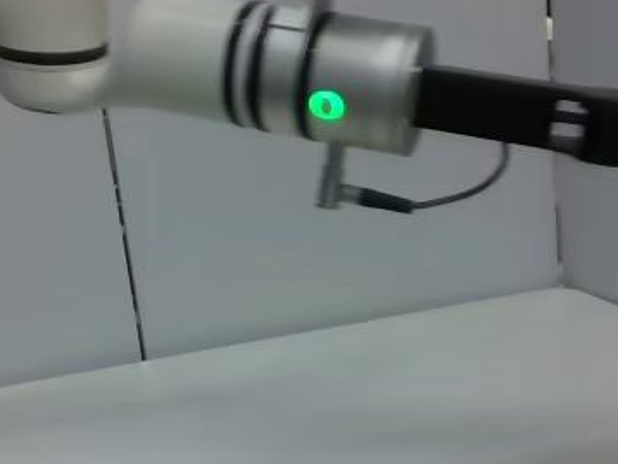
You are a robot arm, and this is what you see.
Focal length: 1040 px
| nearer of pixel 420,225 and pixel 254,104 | Pixel 254,104 |
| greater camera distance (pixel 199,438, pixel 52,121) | Pixel 52,121 |
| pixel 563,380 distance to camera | 0.760 m |
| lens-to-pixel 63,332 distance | 0.891 m |
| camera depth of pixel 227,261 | 0.922 m |
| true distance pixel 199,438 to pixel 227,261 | 0.237 m |
